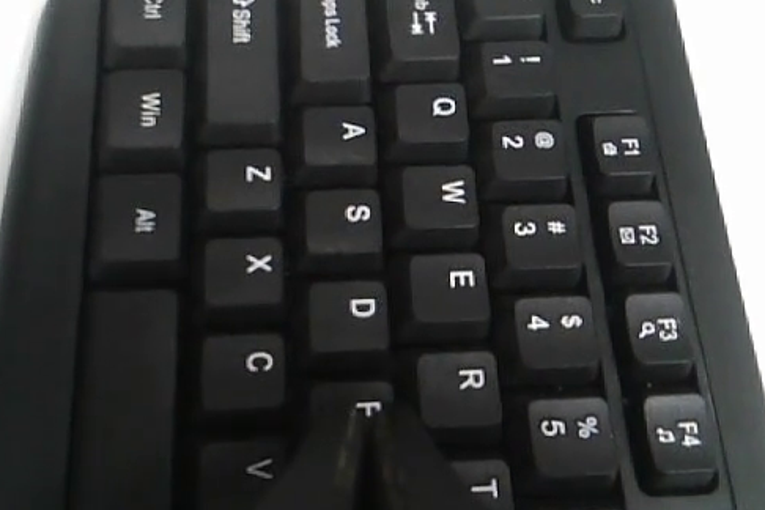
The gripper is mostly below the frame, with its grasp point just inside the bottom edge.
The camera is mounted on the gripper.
(1) Give the distance from the end effector fingertips to the keyboard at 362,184. Answer in mm.
Solution: The gap between the jaw tips and the keyboard is about 64 millimeters.
(2) Which way should I jog the tool to line it up with the key at 240,3, left or right?
Solution: With respect to the fingers, the key at 240,3 is located on the left.
(3) Seen from my wrist camera, is the key at 240,3 above or below my line, and how far, in mm?
Solution: In the end effector frame, the vertical misalignment between the approach axis and the key at 240,3 is 71 millimeters up.
(4) What's the approach-axis offset to the key at 240,3 from the fingertips, in mm?
Solution: Projected onto the approach axis, the distance from the fingertips to the key at 240,3 comes to 75 millimeters.
